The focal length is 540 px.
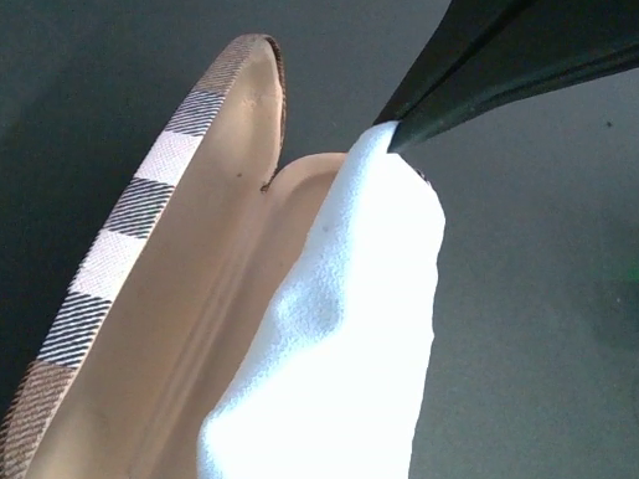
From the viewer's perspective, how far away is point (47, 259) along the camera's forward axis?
0.151m

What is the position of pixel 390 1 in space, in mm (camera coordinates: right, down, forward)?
(36, -126, 299)

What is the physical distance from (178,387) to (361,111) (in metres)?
0.160

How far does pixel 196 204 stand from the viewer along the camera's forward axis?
7.11 inches

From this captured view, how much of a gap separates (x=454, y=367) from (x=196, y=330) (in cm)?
13.8

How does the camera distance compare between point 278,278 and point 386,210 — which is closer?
point 386,210

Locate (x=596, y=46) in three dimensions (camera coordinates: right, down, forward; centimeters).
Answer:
(4.4, -3.1, 9.4)

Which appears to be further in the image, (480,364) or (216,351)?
(480,364)

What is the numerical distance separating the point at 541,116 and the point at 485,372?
0.616 feet

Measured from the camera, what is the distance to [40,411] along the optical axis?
0.312ft

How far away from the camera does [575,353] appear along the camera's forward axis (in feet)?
1.064

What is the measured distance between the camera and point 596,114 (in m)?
0.429

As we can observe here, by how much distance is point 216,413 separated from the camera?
0.367 ft

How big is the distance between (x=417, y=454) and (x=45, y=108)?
0.193 m

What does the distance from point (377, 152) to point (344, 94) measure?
112mm

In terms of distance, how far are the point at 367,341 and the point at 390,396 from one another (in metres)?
0.019

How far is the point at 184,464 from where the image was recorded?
15.3 cm

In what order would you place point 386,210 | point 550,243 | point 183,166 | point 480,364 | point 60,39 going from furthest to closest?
point 550,243 → point 480,364 → point 60,39 → point 386,210 → point 183,166

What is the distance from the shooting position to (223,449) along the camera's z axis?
0.108 meters

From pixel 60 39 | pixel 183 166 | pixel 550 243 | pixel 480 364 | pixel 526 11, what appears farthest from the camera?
pixel 550 243

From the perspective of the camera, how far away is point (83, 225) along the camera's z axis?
16.1cm

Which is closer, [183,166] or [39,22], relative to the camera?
[183,166]

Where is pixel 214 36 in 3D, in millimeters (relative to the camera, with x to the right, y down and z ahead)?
(-42, -81, 215)
